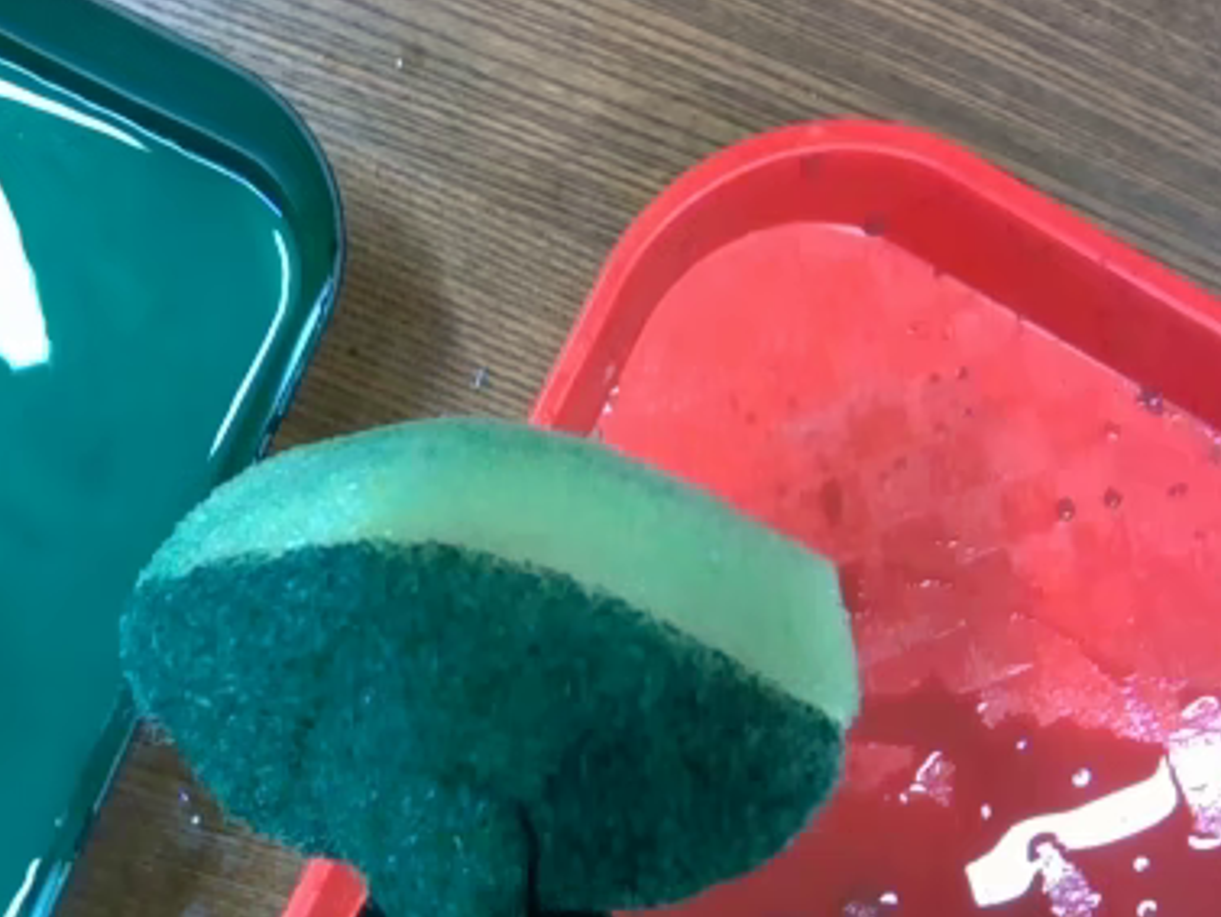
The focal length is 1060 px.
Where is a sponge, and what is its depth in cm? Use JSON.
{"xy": [493, 662], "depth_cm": 7.0}
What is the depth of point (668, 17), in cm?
18.9
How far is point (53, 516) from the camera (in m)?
0.185
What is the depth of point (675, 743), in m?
0.072
